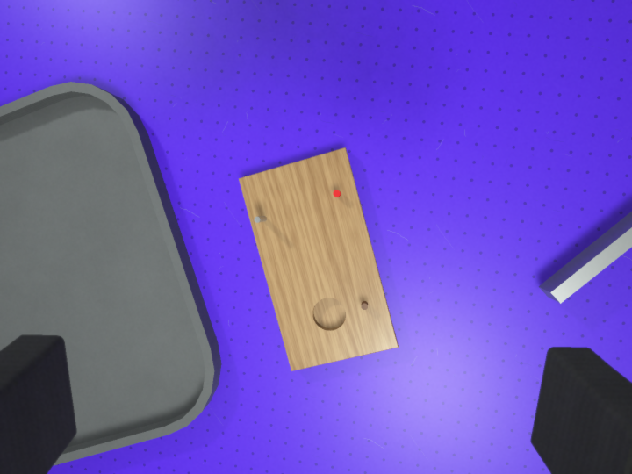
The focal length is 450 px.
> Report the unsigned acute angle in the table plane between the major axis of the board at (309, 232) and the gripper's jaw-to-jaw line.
73°
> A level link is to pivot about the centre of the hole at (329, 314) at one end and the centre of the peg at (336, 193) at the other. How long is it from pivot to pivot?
85mm
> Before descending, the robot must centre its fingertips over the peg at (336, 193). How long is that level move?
50mm
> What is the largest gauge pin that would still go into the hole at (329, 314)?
24mm
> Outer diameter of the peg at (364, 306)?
5mm
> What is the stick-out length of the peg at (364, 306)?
8mm
